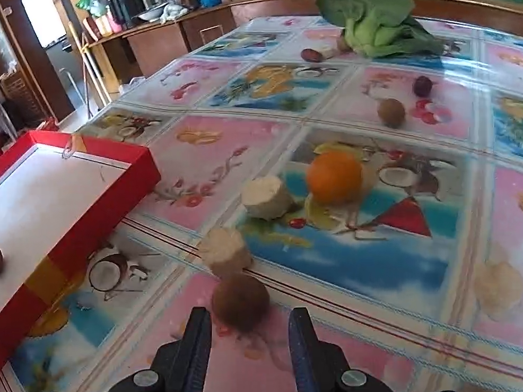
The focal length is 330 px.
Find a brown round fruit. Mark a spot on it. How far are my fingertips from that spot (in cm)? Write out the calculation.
Where the fingertips would meet: at (252, 321), depth ~ 12.9 cm
Brown round fruit: at (240, 297), depth ~ 13.9 cm
Forward = object depth - fingertip depth = 13.9 - 12.9 = 1.0 cm
Right of the fingertips ~ -0.5 cm
Down from the fingertips ~ -0.8 cm
Distance = sqrt(forward**2 + right**2 + down**2) = sqrt(1.0**2 + (-0.5)**2 + (-0.8)**2) = 1.4 cm
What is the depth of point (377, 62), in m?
0.319
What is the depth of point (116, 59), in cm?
176.2
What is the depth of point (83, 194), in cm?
25.9
